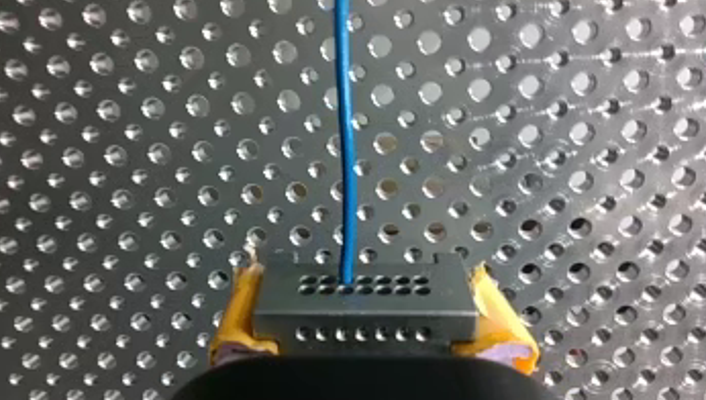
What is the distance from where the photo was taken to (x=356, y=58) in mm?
254

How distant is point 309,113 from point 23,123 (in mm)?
130

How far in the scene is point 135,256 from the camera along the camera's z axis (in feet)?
0.94

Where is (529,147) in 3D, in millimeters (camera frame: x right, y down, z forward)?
(73, -22, 255)

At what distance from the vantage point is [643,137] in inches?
9.81

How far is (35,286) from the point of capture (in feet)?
0.97

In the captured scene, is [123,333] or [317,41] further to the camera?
[123,333]

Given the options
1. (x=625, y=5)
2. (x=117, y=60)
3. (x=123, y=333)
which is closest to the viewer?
(x=625, y=5)

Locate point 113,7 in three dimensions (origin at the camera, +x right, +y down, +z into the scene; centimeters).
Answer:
(-10.1, -8.1, 26.0)

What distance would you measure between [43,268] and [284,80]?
0.484 ft

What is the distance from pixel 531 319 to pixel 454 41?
12.7 cm

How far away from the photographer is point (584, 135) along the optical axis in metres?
0.25

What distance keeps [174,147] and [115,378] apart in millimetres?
121

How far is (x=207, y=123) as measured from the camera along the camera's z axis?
267mm

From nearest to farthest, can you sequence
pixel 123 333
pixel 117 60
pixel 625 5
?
pixel 625 5, pixel 117 60, pixel 123 333

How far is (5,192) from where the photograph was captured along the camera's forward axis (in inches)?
11.24

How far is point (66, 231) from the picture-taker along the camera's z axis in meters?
0.29

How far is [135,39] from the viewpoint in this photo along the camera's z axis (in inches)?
10.32

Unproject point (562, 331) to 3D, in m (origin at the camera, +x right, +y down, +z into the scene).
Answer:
(0.093, 0.058, 0.273)

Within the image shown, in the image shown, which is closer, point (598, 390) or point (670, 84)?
point (670, 84)

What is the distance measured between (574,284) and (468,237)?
0.05 metres

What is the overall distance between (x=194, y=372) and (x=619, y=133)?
0.722ft
